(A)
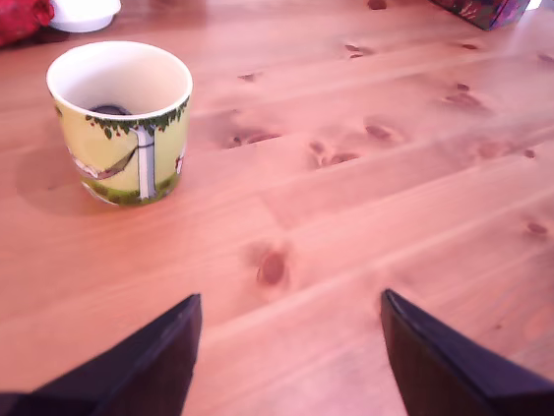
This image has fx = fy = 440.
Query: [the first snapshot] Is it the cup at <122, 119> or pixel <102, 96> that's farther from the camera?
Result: It's pixel <102, 96>.
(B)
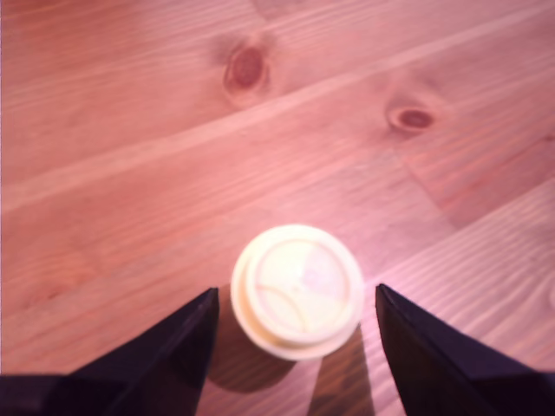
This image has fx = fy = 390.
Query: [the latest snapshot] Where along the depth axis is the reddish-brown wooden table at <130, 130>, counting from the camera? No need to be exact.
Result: It's roughly 7 in from the lens.
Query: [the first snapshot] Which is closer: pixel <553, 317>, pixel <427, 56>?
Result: It's pixel <553, 317>.
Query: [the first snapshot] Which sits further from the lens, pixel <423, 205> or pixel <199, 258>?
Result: My answer is pixel <423, 205>.
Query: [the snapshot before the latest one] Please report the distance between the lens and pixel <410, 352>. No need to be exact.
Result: The depth is 4 in.
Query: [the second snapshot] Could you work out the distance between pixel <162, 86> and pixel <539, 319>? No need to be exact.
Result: approx 7 in
